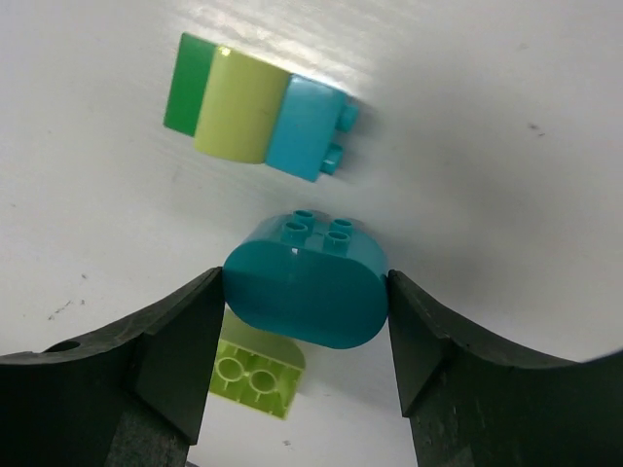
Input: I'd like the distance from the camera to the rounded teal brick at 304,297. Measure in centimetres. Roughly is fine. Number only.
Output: 13
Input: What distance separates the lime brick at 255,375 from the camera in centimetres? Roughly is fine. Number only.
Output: 17
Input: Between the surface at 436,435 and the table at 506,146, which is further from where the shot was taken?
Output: table at 506,146
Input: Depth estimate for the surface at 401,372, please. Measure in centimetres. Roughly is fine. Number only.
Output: 12
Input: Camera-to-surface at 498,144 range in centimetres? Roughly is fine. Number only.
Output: 15
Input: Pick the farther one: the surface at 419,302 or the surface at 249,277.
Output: surface at 249,277
